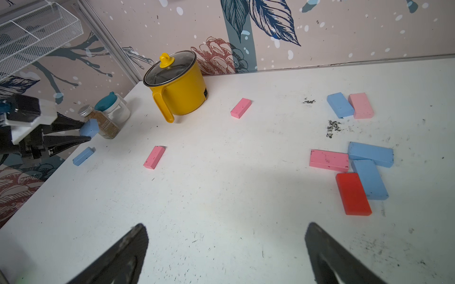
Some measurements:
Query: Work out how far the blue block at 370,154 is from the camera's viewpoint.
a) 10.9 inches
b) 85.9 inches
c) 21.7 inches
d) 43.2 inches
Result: a) 10.9 inches
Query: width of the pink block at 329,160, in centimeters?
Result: 3.2 centimeters.
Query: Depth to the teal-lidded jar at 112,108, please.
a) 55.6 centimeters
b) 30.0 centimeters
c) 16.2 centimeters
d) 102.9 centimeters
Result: a) 55.6 centimeters
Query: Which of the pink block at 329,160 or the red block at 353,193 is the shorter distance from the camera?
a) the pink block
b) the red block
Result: b) the red block
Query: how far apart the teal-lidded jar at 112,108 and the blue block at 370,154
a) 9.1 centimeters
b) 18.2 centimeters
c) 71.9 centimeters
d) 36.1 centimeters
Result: c) 71.9 centimeters
